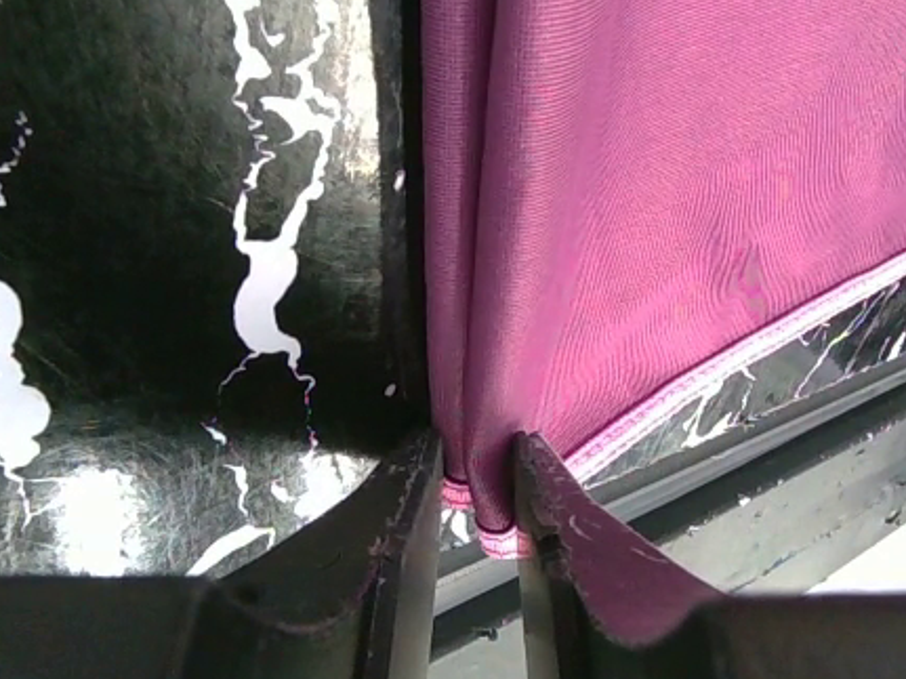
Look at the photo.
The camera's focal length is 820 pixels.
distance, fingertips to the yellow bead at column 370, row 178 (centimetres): not in frame
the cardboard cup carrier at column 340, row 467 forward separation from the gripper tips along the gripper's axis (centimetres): not visible
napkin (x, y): column 759, row 101
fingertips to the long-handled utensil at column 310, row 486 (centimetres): no long-handled utensil visible
